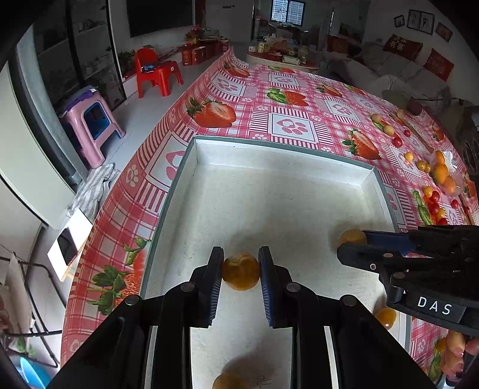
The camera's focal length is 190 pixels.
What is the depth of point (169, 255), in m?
0.14
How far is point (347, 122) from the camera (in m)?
0.29
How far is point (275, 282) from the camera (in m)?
0.08
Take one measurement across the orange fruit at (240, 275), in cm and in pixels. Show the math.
Physical size ≈ 2.4 cm
Edges: (240, 252), (240, 291)
Apparent size = 291 - 252 = 39 px
